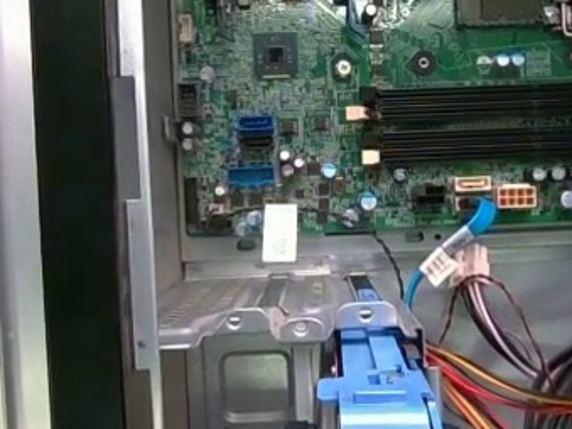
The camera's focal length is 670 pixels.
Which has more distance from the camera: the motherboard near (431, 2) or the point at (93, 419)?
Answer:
The motherboard near (431, 2) is further away.
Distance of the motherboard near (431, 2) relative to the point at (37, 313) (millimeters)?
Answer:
Roughly 253 millimeters in a straight line.
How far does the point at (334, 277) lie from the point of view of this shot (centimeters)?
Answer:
The depth is 29.5 centimeters.
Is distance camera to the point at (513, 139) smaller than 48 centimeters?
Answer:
Yes.
